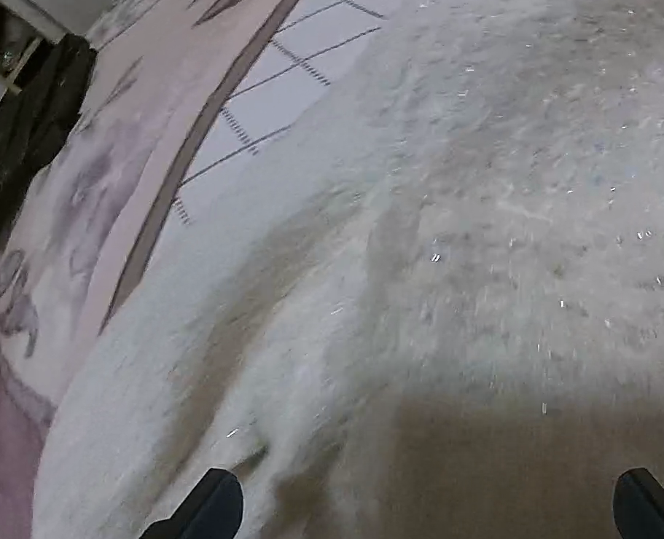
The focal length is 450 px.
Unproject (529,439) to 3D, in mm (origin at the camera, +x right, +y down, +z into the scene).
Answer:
(74, 64, 150)

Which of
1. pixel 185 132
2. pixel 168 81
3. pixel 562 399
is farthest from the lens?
pixel 168 81

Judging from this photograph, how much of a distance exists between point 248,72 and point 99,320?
0.201 m

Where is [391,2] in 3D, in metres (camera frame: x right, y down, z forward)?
(0.030, -0.187, 0.273)

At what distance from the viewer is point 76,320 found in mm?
305

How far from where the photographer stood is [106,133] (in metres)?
0.403

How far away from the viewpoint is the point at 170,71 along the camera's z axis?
1.256 feet

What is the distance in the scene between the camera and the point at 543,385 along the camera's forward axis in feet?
0.522

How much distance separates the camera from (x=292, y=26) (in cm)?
30.9

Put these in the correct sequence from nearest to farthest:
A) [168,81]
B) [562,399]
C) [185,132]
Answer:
[562,399] < [185,132] < [168,81]

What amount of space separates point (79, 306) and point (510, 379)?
303 mm

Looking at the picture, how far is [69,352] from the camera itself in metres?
0.297

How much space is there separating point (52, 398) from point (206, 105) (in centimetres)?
24.8

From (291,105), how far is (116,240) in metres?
0.157

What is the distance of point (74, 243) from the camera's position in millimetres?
348

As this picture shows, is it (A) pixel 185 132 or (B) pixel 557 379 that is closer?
(B) pixel 557 379

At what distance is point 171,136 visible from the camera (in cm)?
32.1

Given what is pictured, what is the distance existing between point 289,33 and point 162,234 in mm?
169

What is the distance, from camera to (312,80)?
26.9 cm

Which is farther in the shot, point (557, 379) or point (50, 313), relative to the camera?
point (50, 313)

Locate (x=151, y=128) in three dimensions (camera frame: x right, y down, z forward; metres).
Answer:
(-0.156, -0.121, 0.348)

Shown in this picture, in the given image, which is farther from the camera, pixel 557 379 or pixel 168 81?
pixel 168 81

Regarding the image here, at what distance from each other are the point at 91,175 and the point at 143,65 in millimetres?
144
